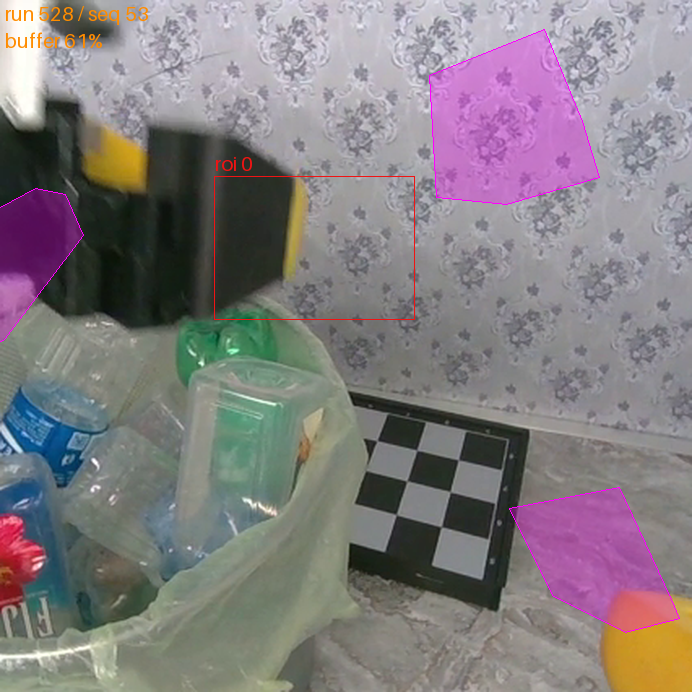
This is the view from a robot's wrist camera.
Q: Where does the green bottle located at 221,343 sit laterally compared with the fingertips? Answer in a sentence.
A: Taken left-right from the claw, the green bottle located at 221,343 is located 1.4 inches left.
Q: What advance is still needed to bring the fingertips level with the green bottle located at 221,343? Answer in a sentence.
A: Only counting the approach direction, the green bottle located at 221,343 is forward of the fingertip plane by 10.5 inches.
